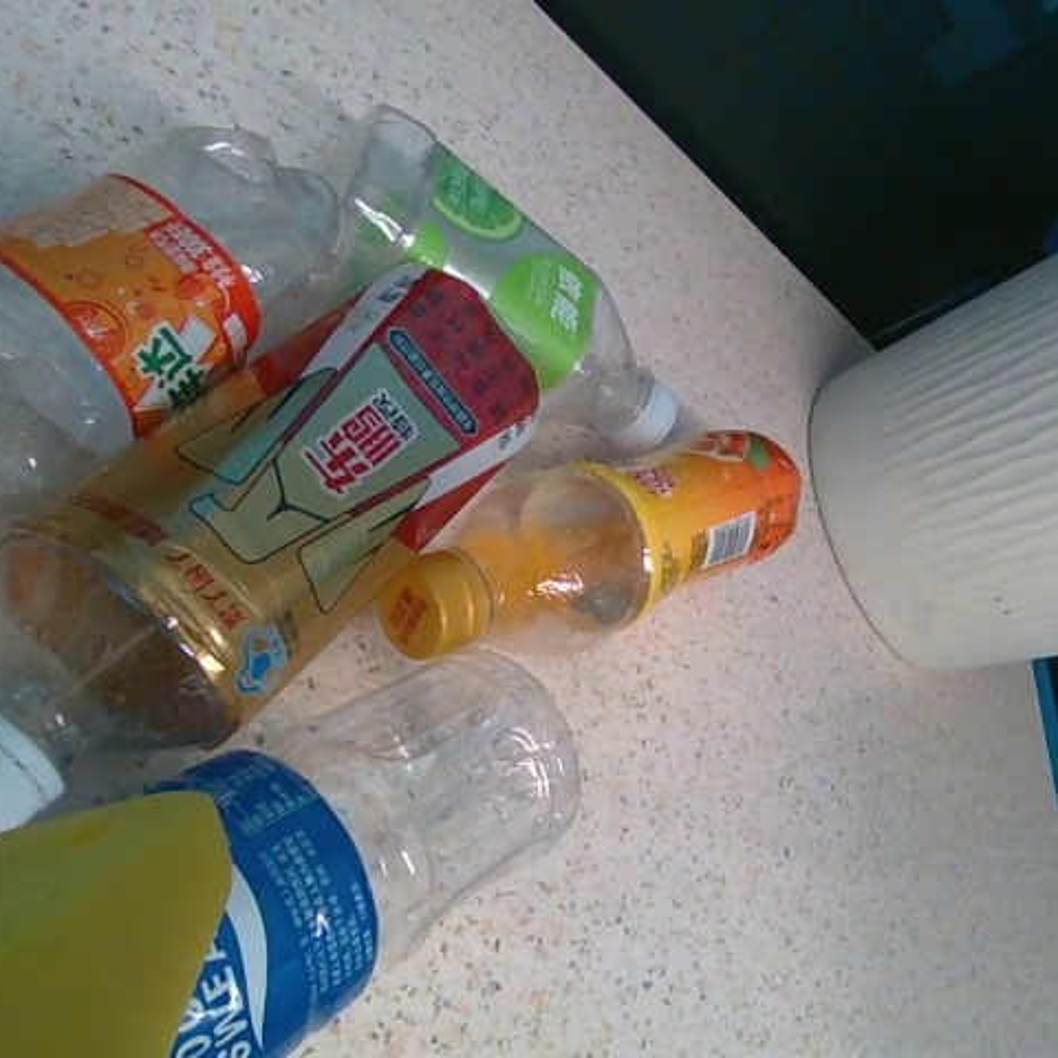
| 3D dist the orange juice bottle at (571, 549) to the blue label at (292, 957) | 13.9 cm |
| breadth of the orange juice bottle at (571, 549) | 5.8 cm |
| depth at the orange juice bottle at (571, 549) | 27.0 cm |
